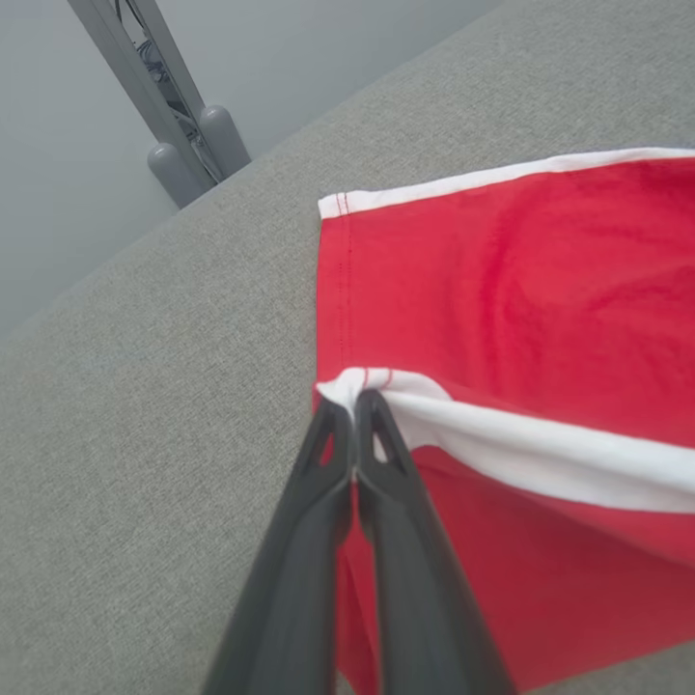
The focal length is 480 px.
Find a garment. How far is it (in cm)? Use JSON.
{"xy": [659, 329], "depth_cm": 20.1}
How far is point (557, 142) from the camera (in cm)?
27.1
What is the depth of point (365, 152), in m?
0.31
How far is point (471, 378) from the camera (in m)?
0.21
